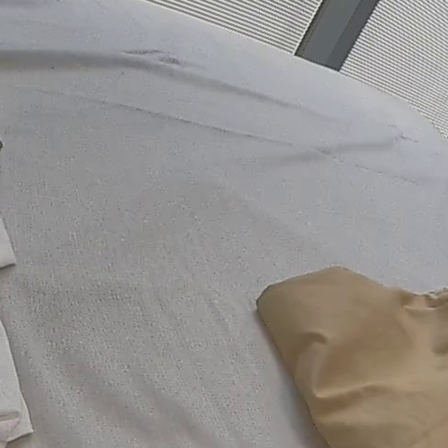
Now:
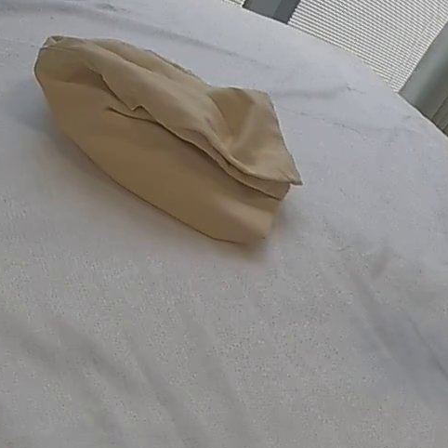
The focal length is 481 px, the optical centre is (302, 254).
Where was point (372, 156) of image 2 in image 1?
[431, 209]
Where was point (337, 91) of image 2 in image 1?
[393, 141]
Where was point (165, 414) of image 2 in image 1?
out of view
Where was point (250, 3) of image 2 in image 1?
[303, 50]
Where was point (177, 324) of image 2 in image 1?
[264, 392]
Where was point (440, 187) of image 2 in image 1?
out of view
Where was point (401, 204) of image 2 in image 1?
out of view
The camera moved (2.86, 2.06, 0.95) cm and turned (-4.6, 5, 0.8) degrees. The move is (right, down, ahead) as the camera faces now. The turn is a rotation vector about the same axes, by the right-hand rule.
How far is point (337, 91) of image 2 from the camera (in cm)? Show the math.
In image 1: (393, 141)
Lens distortion: too large to triangulate
Depth by eye ≈ 99.8 cm
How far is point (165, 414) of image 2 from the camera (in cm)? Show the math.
In image 1: out of view, so can't triangulate
Depth by eye ≈ 24.6 cm
